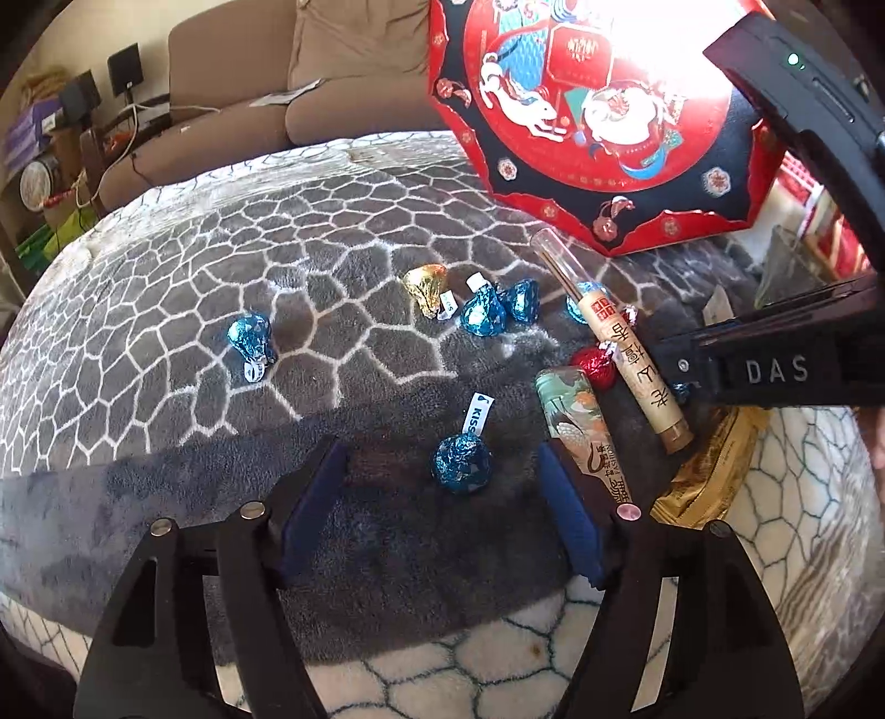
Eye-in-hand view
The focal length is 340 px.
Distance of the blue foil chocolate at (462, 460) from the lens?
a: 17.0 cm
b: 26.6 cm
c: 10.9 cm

c

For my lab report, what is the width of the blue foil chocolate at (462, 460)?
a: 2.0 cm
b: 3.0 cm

a

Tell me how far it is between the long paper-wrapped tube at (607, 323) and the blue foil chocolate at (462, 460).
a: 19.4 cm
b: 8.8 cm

b

